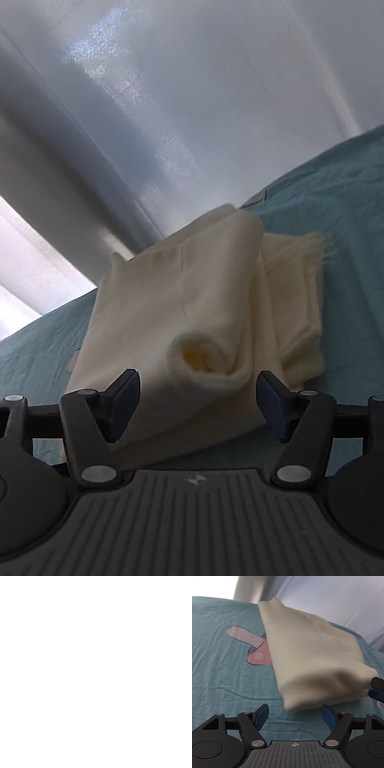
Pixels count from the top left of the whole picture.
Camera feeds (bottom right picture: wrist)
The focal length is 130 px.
Let me know the depth of the teal bedsheet at column 202, row 653. No need to be exact. Use a full sentence. The distance between the lens and the teal bedsheet at column 202, row 653 is 17 cm.
Let me know the depth of the spot at pixel column 375, row 587. No need to be exact. Use a full sentence. From where the picture was taken, the spot at pixel column 375, row 587 is about 32 cm away.
Depth reading at the spot at pixel column 204, row 699? No need to be exact. Use a full sentence. From the viewpoint of this photo, the spot at pixel column 204, row 699 is 14 cm away.
